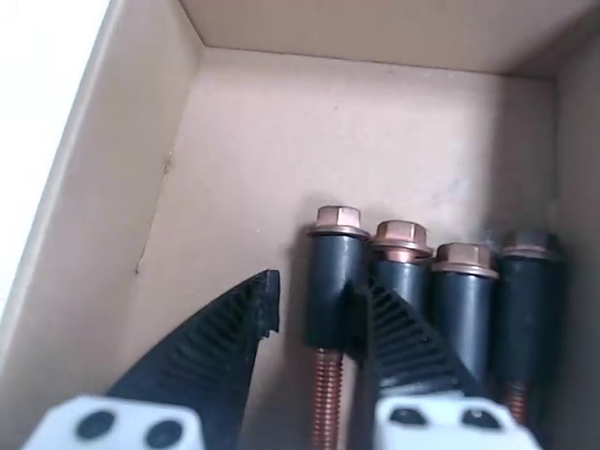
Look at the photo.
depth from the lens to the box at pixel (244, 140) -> Maybe 6.5 inches.
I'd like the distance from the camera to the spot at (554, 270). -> Estimated at 4.9 inches.
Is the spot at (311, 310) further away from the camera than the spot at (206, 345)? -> yes
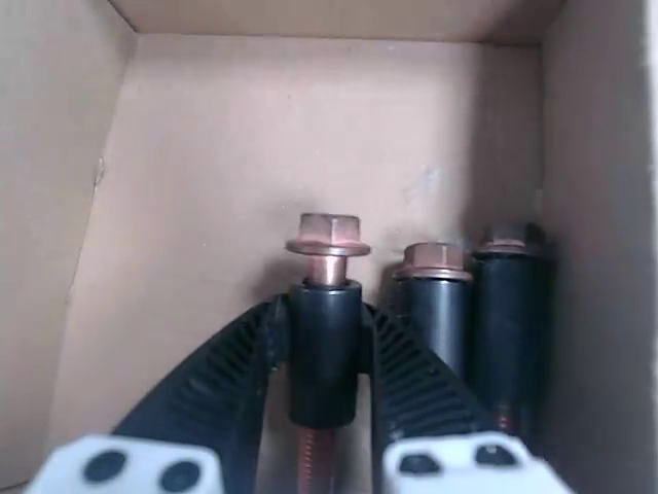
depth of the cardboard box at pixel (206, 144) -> Maybe 6.1 inches.
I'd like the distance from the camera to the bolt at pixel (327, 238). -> Estimated at 4.5 inches.
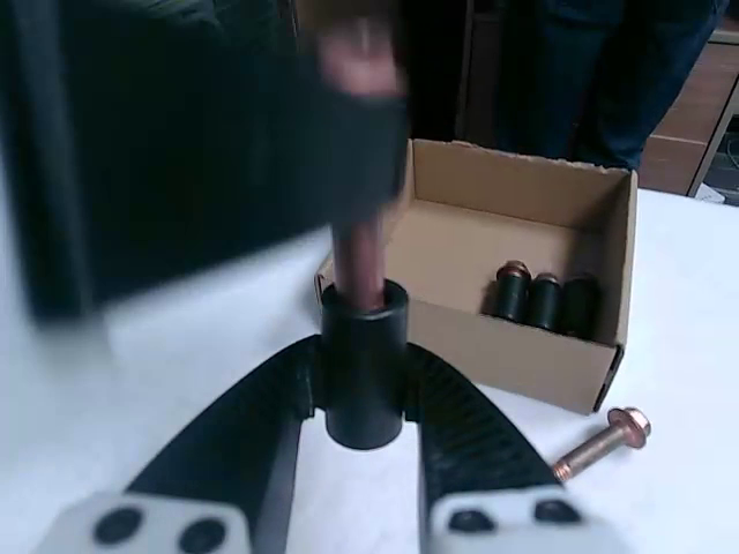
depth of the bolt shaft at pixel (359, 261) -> Maybe 4.3 inches.
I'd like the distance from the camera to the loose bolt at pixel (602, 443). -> Estimated at 9.5 inches.
